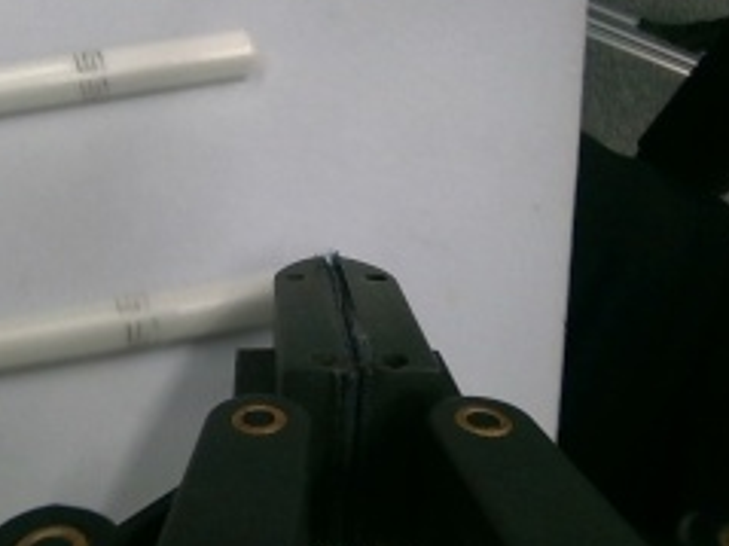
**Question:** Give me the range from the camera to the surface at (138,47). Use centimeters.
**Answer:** About 12.9 centimeters

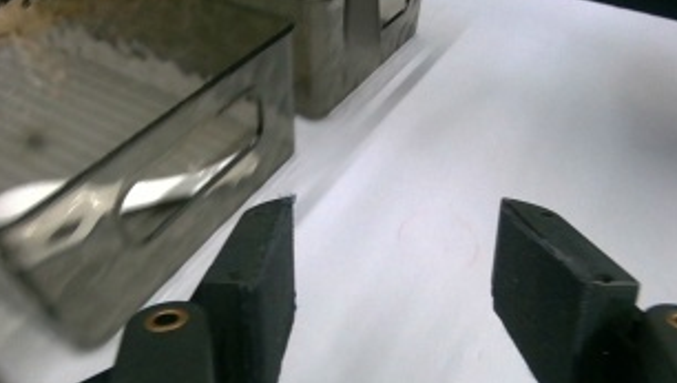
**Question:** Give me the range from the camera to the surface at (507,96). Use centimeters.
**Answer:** About 32.9 centimeters

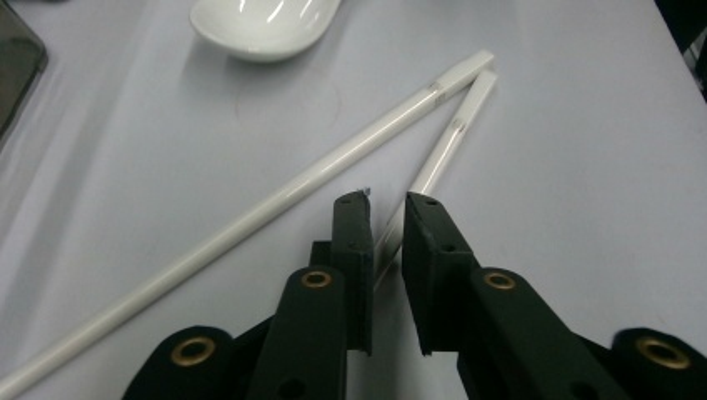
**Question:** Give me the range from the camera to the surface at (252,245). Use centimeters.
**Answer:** About 11.4 centimeters

